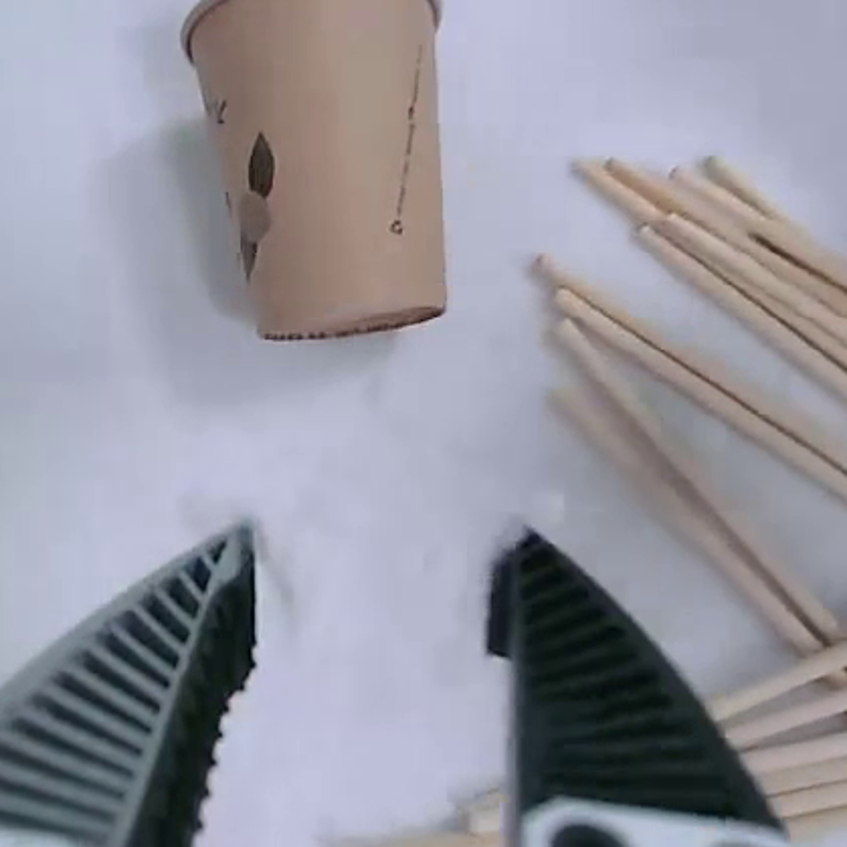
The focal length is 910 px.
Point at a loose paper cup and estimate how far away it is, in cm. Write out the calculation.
Position in the image: (324, 140)
Opposite edges: (219, 152), (440, 146)
Size in pixels = sqrt((440 - 219)^2 + (152 - 146)^2) = 221 px
True size: about 5.6 cm
Depth = focal length * true size / size in pixels = 910 * 5.6 / 221 = 23.1 cm
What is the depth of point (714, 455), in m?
0.252
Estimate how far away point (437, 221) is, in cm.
23.4
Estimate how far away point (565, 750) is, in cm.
8.9
